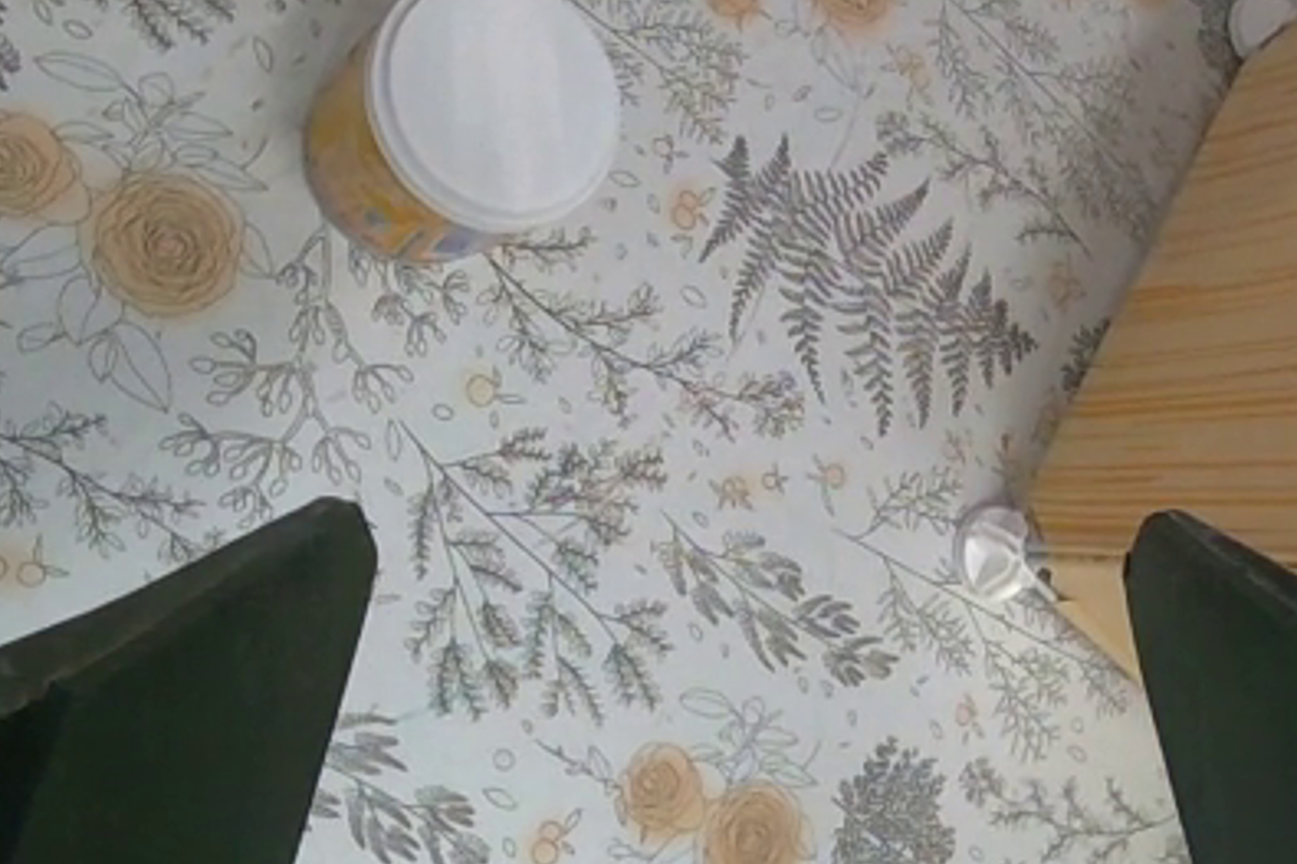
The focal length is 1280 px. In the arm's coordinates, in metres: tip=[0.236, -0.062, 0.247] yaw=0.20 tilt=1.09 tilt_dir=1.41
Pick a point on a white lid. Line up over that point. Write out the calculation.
White lid: pixel (471, 113)
Going straight down, the gripper lands at: (254, 525)
Gap right in the picture ≈ 0.030 m
Gap up in the picture ≈ 0.100 m
Picture right, in the arm's axes = (cos(yaw), sin(yaw)) = (cos(0.20), sin(0.20)) = (0.980, 0.199)
Picture up, in the arm's axes = (-sin(yaw), cos(yaw)) = (-0.199, 0.980)
Move = gap right × picture right + gap up × picture up = 0.030 × (0.980, 0.199) + 0.100 × (-0.199, 0.980) = (0.009, 0.104) m
New position = tip + move = (0.236, -0.062) + (0.009, 0.104) = (0.245, 0.042) m
Distance to move = √(0.009² + 0.104²) = 0.104 m
Lined up before moving (within 0.02 m)? 0.104 ≥ 0.02, so no
